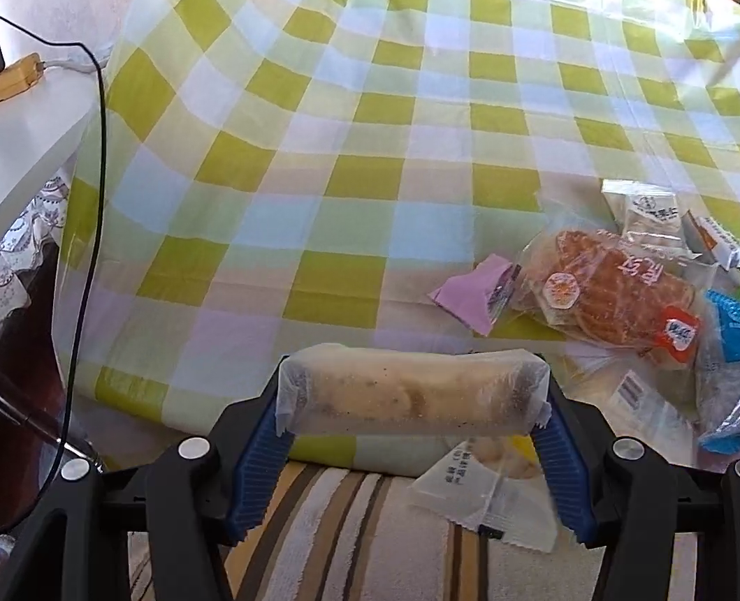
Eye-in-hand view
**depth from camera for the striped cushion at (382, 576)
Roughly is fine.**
14 centimeters

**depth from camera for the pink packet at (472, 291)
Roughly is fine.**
22 centimeters

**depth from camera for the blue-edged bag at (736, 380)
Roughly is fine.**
16 centimeters

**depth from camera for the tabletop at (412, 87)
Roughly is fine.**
42 centimeters

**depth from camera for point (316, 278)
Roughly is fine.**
28 centimeters

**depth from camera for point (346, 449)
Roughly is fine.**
21 centimeters

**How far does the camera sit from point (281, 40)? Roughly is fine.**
41 centimeters

